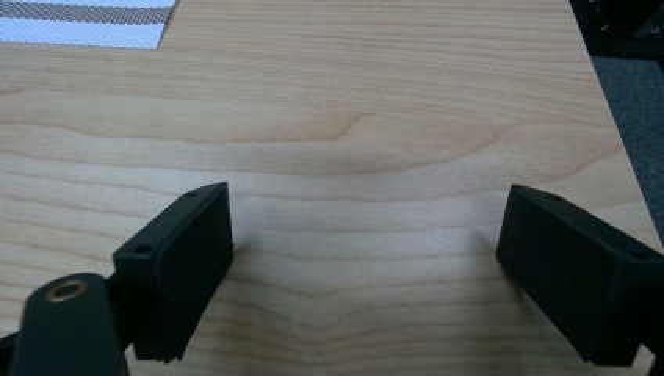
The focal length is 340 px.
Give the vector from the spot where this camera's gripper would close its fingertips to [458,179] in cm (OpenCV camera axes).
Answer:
(3.4, -1.1, 0.3)

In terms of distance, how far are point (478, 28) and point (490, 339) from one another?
0.420 feet

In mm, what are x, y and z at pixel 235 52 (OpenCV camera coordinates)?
(-40, -57, 142)

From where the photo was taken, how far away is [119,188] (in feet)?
0.369

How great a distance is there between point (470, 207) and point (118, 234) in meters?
0.112

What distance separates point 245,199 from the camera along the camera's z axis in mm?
111

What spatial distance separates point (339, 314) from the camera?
9.5 cm

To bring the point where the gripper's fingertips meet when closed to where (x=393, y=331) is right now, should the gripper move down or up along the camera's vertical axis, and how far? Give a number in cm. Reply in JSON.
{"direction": "down", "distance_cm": 3.1}

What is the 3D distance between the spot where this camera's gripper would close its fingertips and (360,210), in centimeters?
0.3

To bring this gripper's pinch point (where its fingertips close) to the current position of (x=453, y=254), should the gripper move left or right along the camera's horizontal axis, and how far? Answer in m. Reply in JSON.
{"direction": "right", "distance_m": 0.028}

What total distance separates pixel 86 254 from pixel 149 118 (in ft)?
0.172

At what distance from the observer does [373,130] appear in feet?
0.407

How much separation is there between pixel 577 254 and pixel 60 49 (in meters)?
0.193

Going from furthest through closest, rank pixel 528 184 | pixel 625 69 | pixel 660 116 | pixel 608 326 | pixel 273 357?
pixel 625 69 > pixel 660 116 > pixel 528 184 > pixel 273 357 > pixel 608 326

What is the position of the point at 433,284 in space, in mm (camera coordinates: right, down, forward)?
(30, 28, 99)

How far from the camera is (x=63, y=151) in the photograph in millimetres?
119

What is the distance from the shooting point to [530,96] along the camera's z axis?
0.132 m

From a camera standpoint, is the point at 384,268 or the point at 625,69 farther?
the point at 625,69

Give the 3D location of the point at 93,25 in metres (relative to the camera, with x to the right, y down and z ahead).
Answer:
(-0.105, -0.072, 0.149)

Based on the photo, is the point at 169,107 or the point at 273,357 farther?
the point at 169,107

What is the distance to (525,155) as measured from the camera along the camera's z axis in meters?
0.119

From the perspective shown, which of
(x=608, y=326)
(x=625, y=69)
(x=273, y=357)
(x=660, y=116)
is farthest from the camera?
(x=625, y=69)

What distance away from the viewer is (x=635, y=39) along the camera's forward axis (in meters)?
1.208

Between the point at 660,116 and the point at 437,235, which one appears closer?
the point at 437,235

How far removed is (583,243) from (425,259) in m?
0.044

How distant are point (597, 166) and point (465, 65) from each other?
0.061 metres

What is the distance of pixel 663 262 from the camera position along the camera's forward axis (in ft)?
0.184
